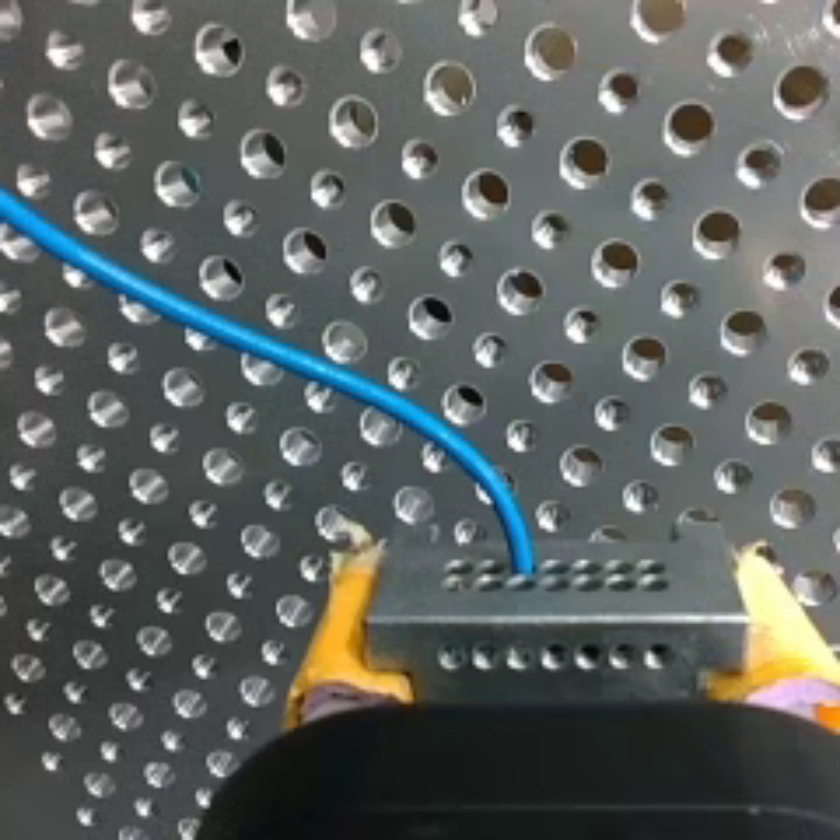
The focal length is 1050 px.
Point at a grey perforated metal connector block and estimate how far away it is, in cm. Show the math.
Position in the image: (607, 628)
Endpoints: (367, 632), (744, 608)
Size in the image = √((744 - 367)² + (632 - 608)²) = 378 px
True size ≈ 3.9 cm
Distance from the camera = focal length × true size / size in the image = 1050 × 3.9 / 378 = 10.8 cm
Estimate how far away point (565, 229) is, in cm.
20.6
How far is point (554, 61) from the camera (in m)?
0.192
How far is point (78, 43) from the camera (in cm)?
20.4
